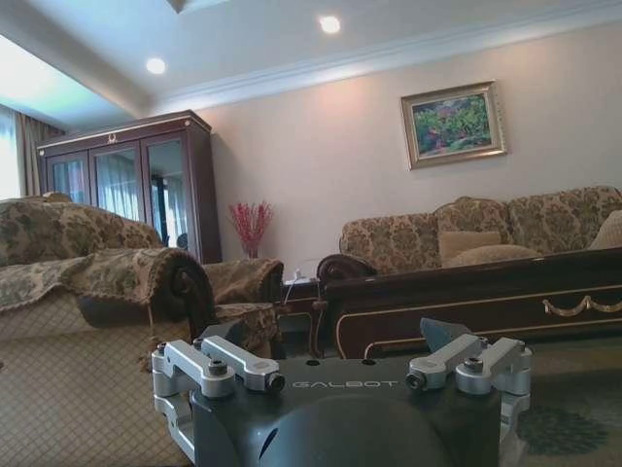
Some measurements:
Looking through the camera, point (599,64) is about 3.1 metres away.
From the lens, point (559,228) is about 2.7 metres away.
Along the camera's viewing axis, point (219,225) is 3.6 metres out.
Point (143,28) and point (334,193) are 1.9 metres apart.
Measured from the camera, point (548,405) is 1.3 metres away.
